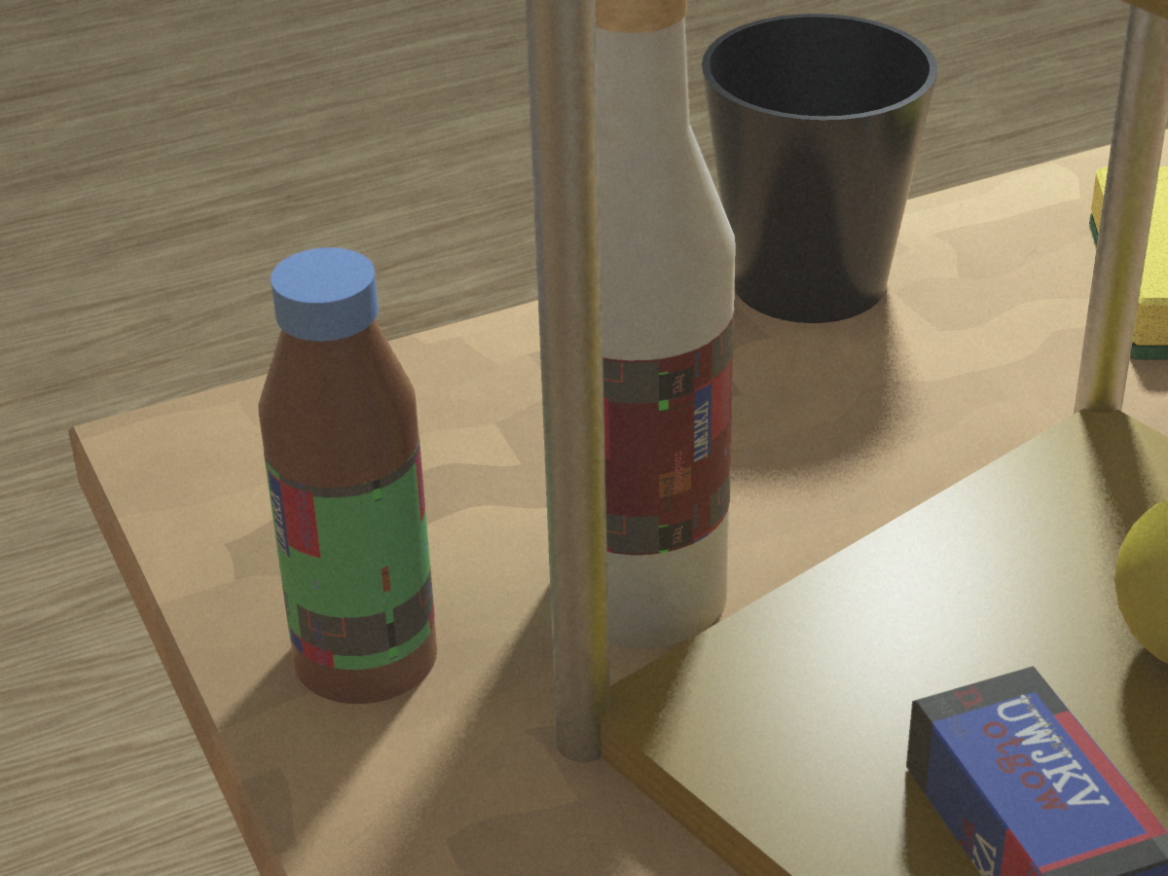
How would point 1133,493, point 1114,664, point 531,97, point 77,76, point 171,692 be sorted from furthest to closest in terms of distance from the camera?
point 77,76 → point 171,692 → point 1133,493 → point 1114,664 → point 531,97

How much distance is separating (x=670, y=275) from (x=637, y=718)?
13.7 centimetres

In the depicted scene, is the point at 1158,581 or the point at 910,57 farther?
the point at 910,57

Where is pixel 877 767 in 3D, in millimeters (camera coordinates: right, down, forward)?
(87, 98, 633)

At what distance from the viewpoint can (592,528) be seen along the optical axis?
0.608 m

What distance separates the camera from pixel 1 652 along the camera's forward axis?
1.631 meters

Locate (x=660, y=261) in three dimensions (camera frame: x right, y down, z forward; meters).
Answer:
(0.022, -0.051, 0.619)

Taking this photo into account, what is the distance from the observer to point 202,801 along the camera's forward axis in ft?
4.920

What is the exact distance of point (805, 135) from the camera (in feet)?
2.604

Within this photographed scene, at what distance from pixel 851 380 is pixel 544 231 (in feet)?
0.977

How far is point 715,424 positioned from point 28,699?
1049 millimetres

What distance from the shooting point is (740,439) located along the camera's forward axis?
795mm

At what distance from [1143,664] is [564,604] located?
186 mm

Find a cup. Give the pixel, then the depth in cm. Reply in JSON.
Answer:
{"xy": [816, 170], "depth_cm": 80.4}

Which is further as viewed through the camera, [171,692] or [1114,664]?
[171,692]

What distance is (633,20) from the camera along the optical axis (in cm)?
58.6

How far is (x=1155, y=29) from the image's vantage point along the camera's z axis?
0.684 m

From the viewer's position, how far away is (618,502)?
0.668 metres
